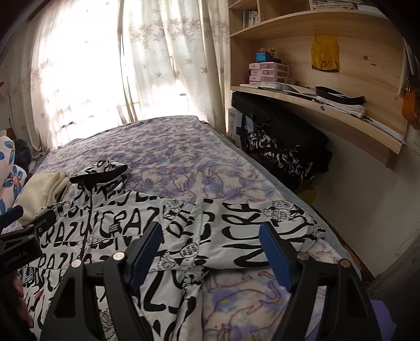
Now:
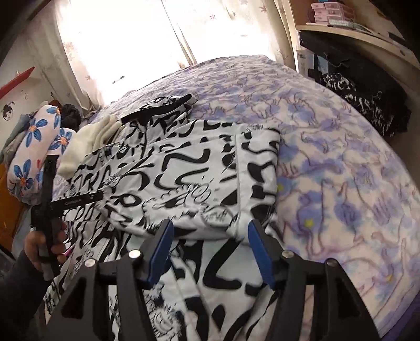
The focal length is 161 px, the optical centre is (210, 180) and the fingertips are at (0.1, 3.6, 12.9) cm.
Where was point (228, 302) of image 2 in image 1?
[160, 318]
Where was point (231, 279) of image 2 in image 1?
[159, 304]
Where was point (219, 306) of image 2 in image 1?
[156, 321]
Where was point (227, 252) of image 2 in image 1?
[154, 287]
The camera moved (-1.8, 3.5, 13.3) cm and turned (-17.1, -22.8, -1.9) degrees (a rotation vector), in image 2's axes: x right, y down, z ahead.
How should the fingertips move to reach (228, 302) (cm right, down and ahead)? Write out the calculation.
Same point in image 1: (160, 318)
Lens distortion: too large to triangulate
Estimated depth ≈ 13.2 cm
Right of the camera ≈ 1.8 cm
Down from the camera ≈ 12.6 cm
From the fingertips = (right, down, depth) − fingertips = (1.8, 12.6, 13.2) − (0.1, 3.6, 12.9) = (1.7, 9.0, 0.3) cm
Between the fingers? no
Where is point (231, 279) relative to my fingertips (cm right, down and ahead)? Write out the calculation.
Same point in image 1: (159, 304)
Lens distortion: too large to triangulate
Estimated depth ≈ 15.2 cm
Right of the camera ≈ 2.3 cm
Down from the camera ≈ 10.8 cm
From the fingertips = (right, down, depth) − fingertips = (2.3, 10.8, 15.2) − (0.1, 3.6, 12.9) = (2.2, 7.2, 2.3) cm
Between the fingers? no
